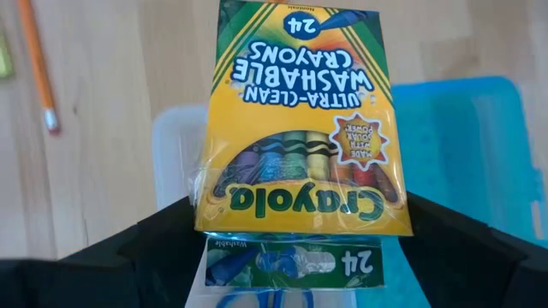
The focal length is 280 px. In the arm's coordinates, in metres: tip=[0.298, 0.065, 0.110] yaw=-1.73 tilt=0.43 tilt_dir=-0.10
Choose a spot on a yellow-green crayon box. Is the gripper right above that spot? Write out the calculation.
Yellow-green crayon box: at (300, 128)
Going straight down, the gripper lands at: (299, 201)
Gap right in the image: about -0.001 m
Gap up in the image: about 0.027 m
Image right, in the arm's axes = (cos(yaw), sin(yaw)) = (cos(-1.73), sin(-1.73)) = (-0.159, -0.987)
Image up, in the arm's axes = (-sin(yaw), cos(yaw)) = (0.987, -0.159)
Move = gap right * image right + gap up * image up = -0.001 * (-0.159, -0.987) + 0.027 * (0.987, -0.159) = (0.027, -0.003) m
Target = tip + move = (0.298, 0.065) + (0.027, -0.003) = (0.325, 0.062) m
Distance to move = sqrt(0.027^2 + (-0.003)^2) = 0.027 m
Lined up (within 0.02 m)? 0.027 >= 0.02, so no
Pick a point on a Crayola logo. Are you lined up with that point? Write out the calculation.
Crayola logo: at (300, 201)
Going straight down, the gripper lands at: (299, 201)
Gap right in the image: about -0.001 m
Gap up in the image: about 0.002 m
Image right, in the arm's axes = (cos(yaw), sin(yaw)) = (cos(-1.73), sin(-1.73)) = (-0.159, -0.987)
Image up, in the arm's axes = (-sin(yaw), cos(yaw)) = (0.987, -0.159)
Move = gap right * image right + gap up * image up = -0.001 * (-0.159, -0.987) + 0.002 * (0.987, -0.159) = (0.002, 0.001) m
Target = tip + move = (0.298, 0.065) + (0.002, 0.001) = (0.300, 0.066) m
Distance to move = sqrt(0.002^2 + 0.001^2) = 0.002 m
Lined up (within 0.02 m)? 0.002 < 0.02, so yes
